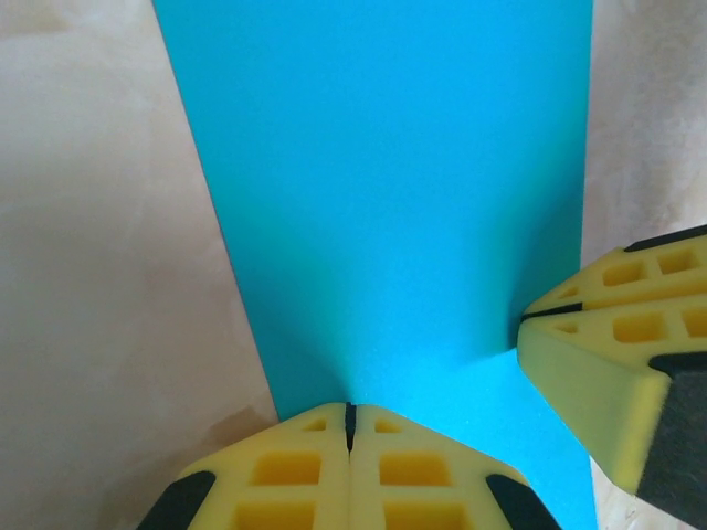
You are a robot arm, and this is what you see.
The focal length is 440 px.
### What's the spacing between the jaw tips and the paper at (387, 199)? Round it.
The gap is 5 cm.

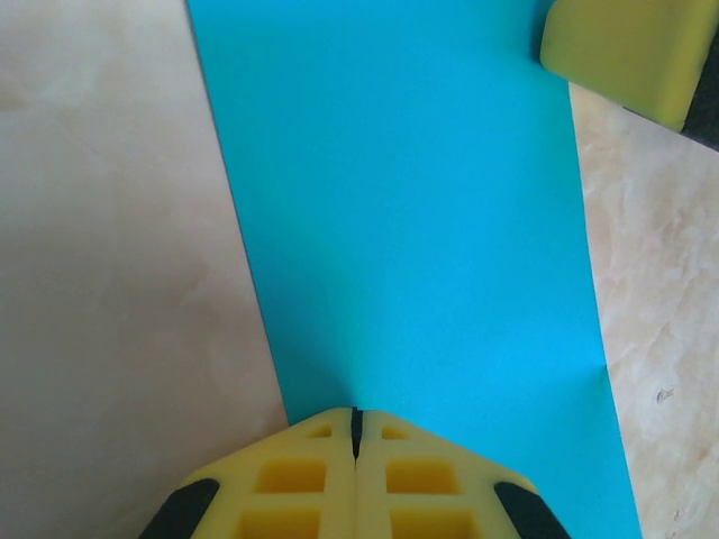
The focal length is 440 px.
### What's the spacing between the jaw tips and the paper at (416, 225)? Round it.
The gap is 5 cm.

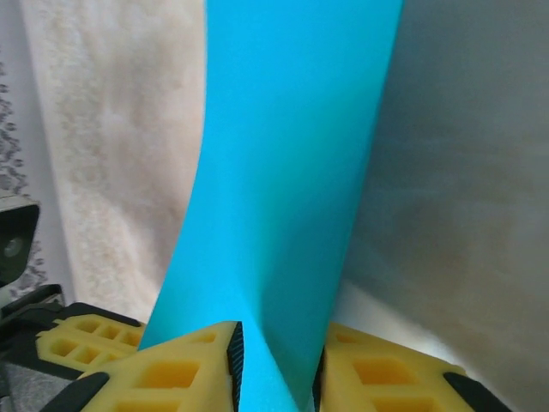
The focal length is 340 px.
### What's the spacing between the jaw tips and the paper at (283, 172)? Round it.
The gap is 5 cm.

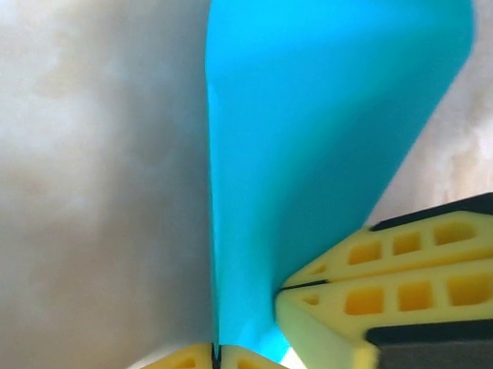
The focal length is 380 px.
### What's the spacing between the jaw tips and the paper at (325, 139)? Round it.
The gap is 8 cm.

